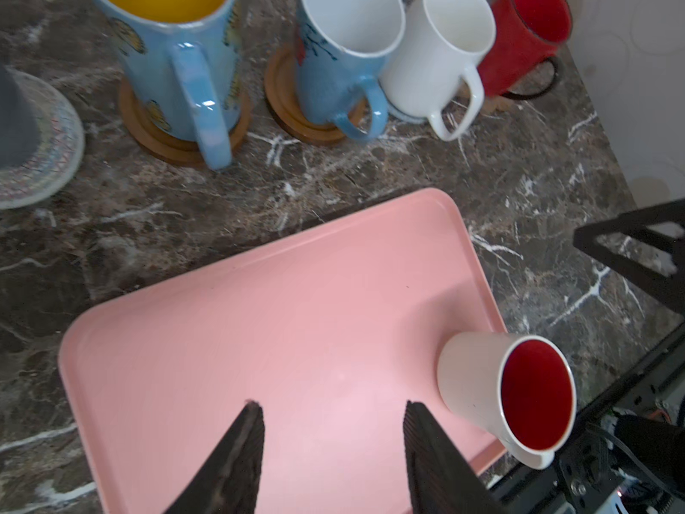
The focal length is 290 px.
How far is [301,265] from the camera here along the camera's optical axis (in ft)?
0.903

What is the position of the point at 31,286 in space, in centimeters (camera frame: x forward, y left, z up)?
(21.0, 23.5, -2.1)

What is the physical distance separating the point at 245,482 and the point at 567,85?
2.040 ft

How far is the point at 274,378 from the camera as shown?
252mm

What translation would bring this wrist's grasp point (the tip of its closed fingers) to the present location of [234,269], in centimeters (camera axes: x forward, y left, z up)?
(16.0, 9.3, 4.0)

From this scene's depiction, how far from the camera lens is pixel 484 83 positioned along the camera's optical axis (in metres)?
0.366

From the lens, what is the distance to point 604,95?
51.7 centimetres

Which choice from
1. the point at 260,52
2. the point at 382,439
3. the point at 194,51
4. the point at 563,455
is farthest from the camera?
the point at 563,455

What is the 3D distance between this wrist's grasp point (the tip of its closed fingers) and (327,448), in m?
0.195

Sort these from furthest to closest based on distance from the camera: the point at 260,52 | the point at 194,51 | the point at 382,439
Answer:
the point at 260,52 > the point at 382,439 > the point at 194,51

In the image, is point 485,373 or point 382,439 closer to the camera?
point 485,373

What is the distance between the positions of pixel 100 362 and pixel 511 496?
0.410 meters

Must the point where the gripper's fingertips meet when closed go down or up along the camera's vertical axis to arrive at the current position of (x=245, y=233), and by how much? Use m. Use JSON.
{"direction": "up", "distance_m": 0.072}

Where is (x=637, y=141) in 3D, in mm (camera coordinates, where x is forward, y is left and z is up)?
(500, -494, 182)

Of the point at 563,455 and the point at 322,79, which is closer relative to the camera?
the point at 322,79

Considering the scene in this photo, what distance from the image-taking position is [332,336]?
27.4cm

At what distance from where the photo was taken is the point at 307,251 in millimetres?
279

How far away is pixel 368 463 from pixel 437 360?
114 millimetres

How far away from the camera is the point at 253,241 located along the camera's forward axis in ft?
0.884

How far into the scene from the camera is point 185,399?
227mm

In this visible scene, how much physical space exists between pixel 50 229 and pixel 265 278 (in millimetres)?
169

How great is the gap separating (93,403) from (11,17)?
30.8 centimetres

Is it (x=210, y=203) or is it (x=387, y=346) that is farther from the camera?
(x=387, y=346)

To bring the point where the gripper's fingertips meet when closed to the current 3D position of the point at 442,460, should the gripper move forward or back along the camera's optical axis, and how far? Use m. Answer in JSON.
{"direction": "back", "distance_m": 0.024}

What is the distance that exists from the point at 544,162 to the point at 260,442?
1.592 ft

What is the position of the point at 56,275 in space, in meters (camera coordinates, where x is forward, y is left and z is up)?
(0.216, 0.222, -0.013)

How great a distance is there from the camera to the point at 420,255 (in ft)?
1.050
